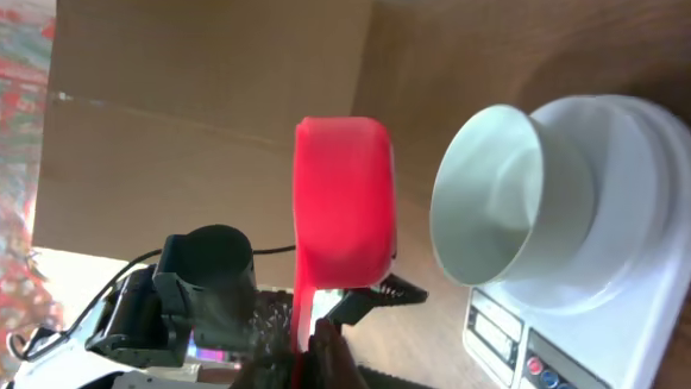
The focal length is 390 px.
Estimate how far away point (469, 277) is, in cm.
26.3
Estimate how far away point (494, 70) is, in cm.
41.0
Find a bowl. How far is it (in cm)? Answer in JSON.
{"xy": [513, 194], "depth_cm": 28.7}
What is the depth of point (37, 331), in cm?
46.3
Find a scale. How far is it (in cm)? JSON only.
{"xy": [567, 331], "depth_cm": 24.1}
